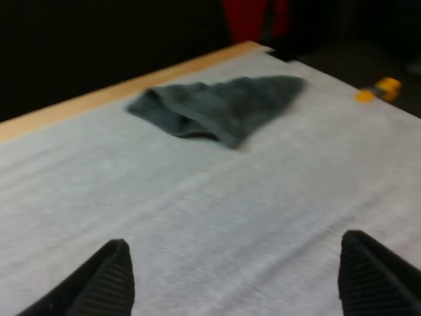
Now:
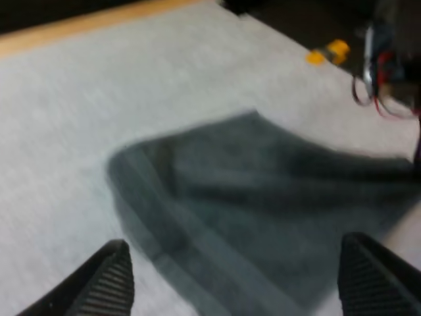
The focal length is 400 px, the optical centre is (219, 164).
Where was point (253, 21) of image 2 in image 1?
[302, 66]
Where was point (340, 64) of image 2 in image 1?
[391, 101]
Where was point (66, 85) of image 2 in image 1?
[130, 137]
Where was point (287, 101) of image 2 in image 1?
[337, 140]
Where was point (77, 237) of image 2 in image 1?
[142, 274]
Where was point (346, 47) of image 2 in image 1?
[396, 83]
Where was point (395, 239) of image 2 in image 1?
out of view
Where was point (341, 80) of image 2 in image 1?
[392, 116]
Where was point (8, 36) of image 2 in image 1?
[81, 97]
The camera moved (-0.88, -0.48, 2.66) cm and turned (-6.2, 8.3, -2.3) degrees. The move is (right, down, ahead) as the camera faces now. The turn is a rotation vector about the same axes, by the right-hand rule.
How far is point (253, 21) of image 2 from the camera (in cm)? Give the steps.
Same point in image 1: (302, 66)
Lens distortion: small
With the camera's turn undone = (302, 66) rotated by (6.2, -8.3, 2.3) degrees = (249, 23)
Parallax in x = 249 - 253 = -4 px, too small to triangulate
Depth by eye ≈ 79.2 cm
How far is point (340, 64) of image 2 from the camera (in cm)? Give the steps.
Same point in image 1: (391, 101)
Lens distortion: small
With the camera's turn undone = (391, 101) rotated by (6.2, -8.3, 2.3) degrees = (332, 66)
Parallax in x = 332 - 340 = -8 px, too small to triangulate
Depth by eye ≈ 72.7 cm
